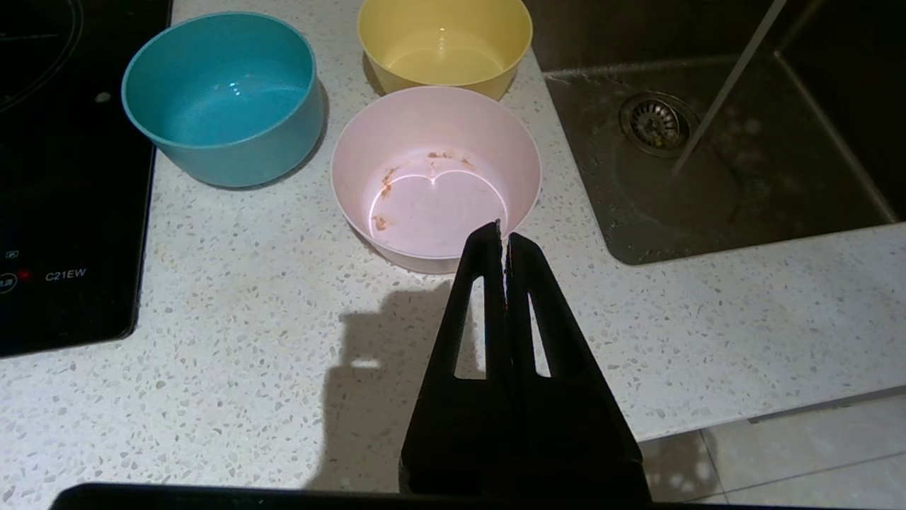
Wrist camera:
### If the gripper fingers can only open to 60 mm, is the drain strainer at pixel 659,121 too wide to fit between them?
yes

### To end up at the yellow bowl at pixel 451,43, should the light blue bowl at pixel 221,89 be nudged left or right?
right

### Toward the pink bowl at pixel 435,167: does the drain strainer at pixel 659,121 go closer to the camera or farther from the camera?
closer

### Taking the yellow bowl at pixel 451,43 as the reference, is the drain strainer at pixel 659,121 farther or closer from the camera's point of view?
farther

